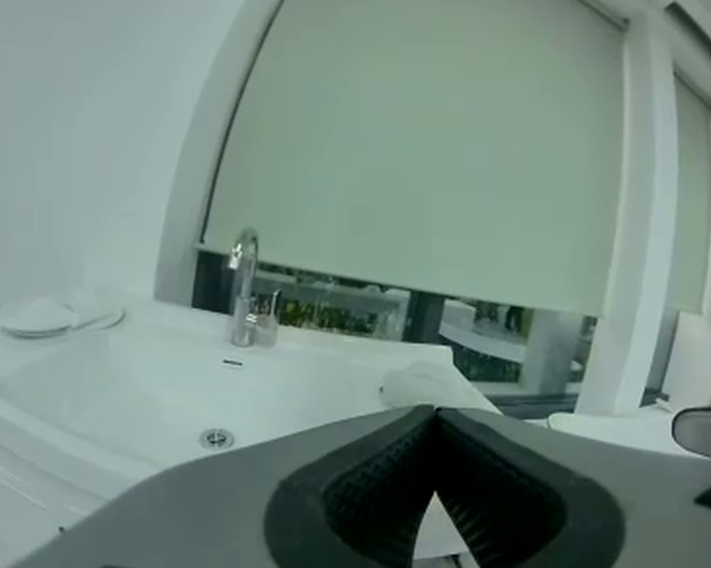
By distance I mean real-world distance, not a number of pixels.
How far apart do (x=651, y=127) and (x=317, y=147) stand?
53.74 inches

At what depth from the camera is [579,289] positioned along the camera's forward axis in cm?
94.0

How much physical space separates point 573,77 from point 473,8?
0.51 m

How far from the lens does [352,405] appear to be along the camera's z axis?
20.09 inches

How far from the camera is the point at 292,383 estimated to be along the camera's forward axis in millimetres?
569

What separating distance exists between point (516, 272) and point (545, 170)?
0.40 metres

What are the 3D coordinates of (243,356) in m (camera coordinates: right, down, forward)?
(-0.241, 0.153, 0.631)

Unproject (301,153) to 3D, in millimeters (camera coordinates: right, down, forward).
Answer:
(-169, -380, 834)

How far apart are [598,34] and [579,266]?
1.17 metres

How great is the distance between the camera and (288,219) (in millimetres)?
859

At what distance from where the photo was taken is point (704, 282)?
1003 mm

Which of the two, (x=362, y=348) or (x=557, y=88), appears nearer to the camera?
(x=362, y=348)

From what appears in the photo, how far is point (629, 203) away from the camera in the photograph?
2.828 feet

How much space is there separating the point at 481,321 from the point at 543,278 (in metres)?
0.71

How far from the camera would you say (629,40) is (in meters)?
0.76

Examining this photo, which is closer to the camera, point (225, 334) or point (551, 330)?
point (225, 334)

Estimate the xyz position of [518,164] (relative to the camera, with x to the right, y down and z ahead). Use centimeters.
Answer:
(55.3, -42.0, 86.4)

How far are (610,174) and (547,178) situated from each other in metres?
0.37

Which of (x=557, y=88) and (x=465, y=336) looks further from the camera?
(x=465, y=336)

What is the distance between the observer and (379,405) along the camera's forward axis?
51.7 cm

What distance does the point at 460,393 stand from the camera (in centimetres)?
46.6
